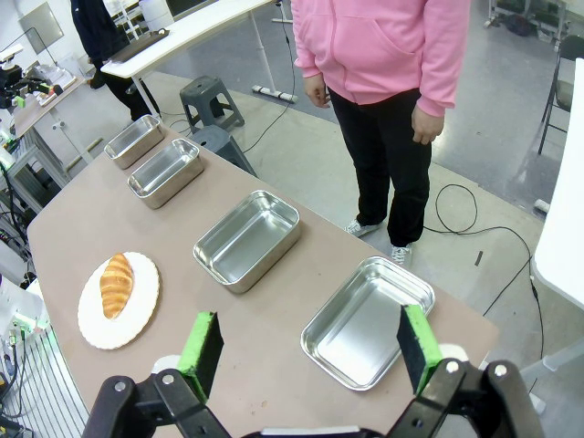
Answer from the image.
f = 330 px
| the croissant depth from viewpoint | 1.9ft |
